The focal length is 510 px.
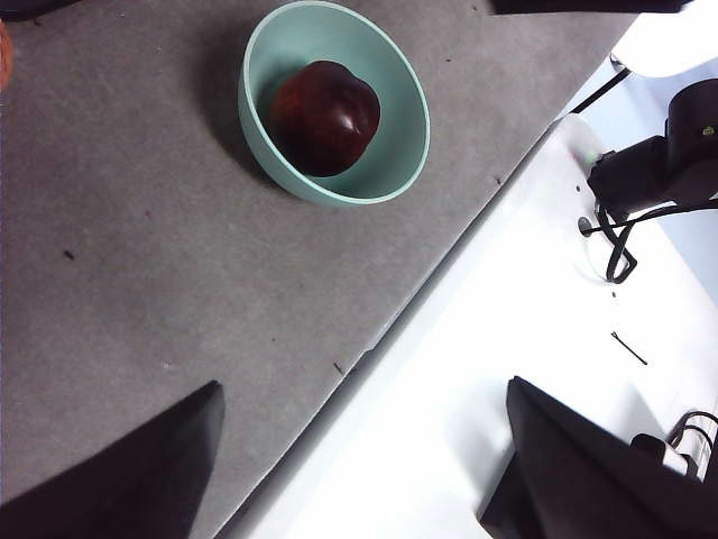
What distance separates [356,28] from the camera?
313mm

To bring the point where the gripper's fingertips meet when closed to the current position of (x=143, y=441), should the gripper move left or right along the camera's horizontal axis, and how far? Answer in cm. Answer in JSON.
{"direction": "left", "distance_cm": 4.1}

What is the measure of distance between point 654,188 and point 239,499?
16.41 inches

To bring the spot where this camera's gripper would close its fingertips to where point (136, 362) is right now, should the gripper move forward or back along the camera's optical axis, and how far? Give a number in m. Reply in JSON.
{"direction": "forward", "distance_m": 0.134}

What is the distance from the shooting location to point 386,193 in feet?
0.99

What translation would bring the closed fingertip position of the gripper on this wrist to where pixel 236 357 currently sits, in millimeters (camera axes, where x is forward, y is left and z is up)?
(161, 74, -19)

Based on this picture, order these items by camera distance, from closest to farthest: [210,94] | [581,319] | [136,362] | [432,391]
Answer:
[136,362] < [210,94] < [432,391] < [581,319]

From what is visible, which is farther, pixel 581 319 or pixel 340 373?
pixel 581 319

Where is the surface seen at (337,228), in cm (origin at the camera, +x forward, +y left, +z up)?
(33.7, 2.0, 2.8)

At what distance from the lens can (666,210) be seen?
0.46m

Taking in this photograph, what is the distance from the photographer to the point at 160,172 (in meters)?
0.28

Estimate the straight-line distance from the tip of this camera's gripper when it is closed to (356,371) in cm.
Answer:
20.5

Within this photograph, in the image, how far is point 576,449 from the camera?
0.287 feet

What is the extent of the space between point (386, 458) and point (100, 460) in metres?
0.26

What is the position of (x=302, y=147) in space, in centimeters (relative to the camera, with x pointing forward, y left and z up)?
(29.7, 3.8, 7.1)

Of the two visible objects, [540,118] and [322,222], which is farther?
[540,118]

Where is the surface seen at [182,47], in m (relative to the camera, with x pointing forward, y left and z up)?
(0.302, 0.109, 0.131)

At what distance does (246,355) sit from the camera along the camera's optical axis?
28.8cm

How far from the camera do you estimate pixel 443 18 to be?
0.43 meters

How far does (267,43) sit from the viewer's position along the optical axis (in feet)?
0.97

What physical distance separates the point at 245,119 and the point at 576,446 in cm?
23.9

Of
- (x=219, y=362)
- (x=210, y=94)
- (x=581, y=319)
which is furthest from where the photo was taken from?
(x=581, y=319)

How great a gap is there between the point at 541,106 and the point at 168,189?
35.7cm

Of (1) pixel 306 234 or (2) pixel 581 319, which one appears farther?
(2) pixel 581 319

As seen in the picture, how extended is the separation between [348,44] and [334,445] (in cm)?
24.8

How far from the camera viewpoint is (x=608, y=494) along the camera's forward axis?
79mm

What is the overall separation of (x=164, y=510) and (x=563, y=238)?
1.422 feet
